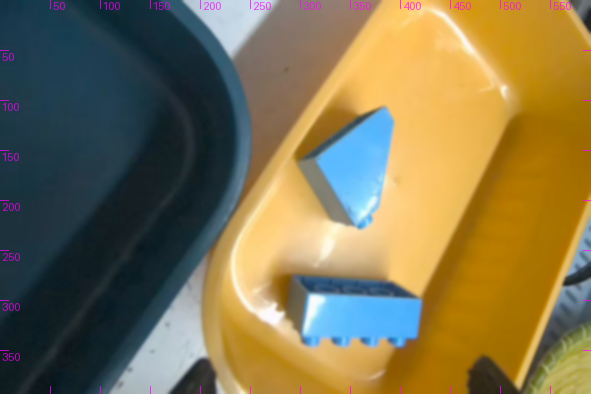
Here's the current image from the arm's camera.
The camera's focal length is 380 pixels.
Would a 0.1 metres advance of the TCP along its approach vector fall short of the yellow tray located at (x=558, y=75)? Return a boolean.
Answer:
true
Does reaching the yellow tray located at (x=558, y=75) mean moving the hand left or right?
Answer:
right
